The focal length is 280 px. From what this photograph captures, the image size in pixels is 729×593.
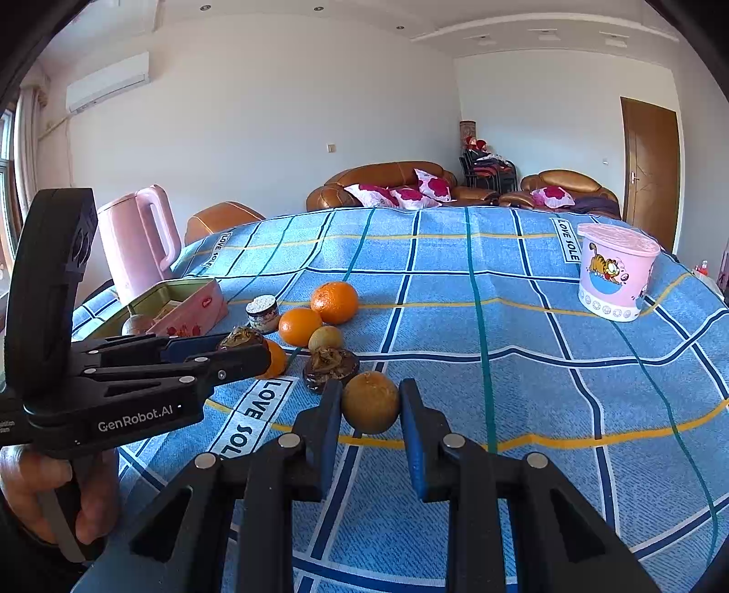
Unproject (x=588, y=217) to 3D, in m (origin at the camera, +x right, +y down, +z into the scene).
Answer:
(0.368, -0.161, 0.337)

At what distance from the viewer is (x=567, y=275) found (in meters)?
0.29

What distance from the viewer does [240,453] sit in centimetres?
15.0

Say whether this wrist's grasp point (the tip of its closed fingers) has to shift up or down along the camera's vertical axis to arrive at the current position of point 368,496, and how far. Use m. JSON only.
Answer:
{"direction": "down", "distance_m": 0.056}

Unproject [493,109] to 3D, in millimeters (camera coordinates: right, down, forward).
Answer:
(1876, -3049, 3033)

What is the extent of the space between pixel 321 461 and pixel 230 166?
2.59 meters

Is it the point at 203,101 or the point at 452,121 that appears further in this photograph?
the point at 452,121

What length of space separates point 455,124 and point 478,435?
183.00 inches

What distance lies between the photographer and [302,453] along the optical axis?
7.5cm

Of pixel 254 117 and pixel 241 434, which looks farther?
pixel 254 117

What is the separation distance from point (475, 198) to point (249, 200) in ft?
8.03

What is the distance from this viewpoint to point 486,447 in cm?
13.1

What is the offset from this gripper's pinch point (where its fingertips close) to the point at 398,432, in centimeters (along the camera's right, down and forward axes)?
(1.7, 3.2, 2.3)

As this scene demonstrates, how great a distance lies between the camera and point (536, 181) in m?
2.83

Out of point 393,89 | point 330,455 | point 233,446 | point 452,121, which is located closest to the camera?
point 330,455

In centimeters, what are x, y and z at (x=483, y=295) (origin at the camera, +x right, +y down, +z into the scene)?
(11.7, -1.9, 26.7)

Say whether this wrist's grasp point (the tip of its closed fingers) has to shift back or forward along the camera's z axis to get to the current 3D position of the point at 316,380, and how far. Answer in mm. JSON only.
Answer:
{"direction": "forward", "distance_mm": 53}

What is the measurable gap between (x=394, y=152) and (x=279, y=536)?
3.57m

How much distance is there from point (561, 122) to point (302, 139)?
3.36 meters

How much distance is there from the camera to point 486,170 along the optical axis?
3.17 m

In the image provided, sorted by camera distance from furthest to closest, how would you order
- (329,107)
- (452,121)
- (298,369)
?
(452,121)
(329,107)
(298,369)

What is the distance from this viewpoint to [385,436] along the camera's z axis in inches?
5.95

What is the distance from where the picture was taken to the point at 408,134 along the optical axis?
9.857 feet

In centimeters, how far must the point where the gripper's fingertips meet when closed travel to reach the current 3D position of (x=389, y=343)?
10.3

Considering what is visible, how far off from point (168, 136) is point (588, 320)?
2687 millimetres

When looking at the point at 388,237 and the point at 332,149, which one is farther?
the point at 332,149

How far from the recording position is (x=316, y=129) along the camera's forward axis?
2.32 m
